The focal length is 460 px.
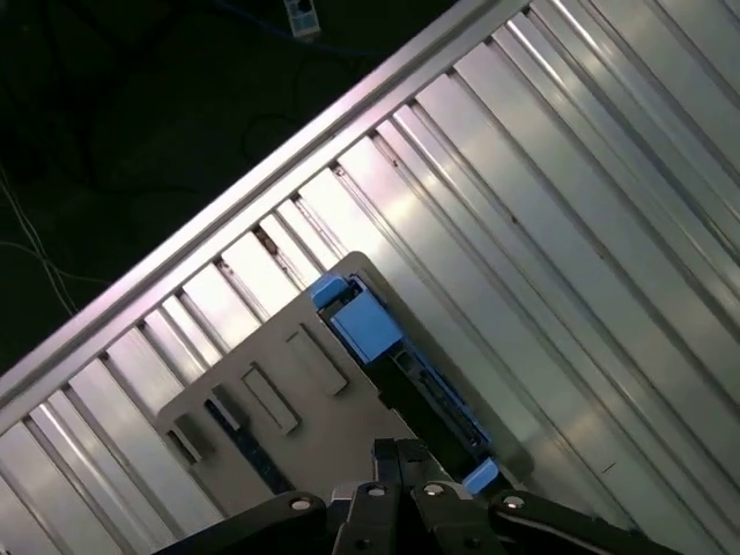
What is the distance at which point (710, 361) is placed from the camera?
0.354m

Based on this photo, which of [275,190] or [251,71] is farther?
[251,71]

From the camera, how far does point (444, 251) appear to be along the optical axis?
362 mm

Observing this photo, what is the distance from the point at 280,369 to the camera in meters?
0.353

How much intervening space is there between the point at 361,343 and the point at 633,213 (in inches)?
10.94

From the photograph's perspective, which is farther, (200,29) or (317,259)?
(200,29)

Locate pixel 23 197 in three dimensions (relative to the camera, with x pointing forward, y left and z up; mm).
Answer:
(1188, 900, 224)

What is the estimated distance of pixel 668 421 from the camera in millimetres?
353

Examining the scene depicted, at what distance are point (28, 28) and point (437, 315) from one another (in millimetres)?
1444

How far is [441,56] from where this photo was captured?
14.37 inches

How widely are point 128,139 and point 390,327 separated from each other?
4.028 ft

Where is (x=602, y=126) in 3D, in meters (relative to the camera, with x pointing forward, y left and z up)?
(0.362, -0.188, 0.124)

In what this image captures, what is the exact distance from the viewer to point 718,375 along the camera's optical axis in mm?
353

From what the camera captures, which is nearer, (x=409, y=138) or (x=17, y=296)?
(x=409, y=138)

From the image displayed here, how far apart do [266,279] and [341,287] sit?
18.0 centimetres

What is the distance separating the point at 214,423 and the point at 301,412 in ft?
0.223

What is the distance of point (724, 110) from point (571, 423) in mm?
275

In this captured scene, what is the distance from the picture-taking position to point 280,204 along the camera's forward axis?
1.206ft

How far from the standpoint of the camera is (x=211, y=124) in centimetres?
117.7

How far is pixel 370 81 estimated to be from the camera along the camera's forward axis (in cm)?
36.6

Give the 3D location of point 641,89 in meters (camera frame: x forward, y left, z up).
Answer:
(0.362, -0.219, 0.154)
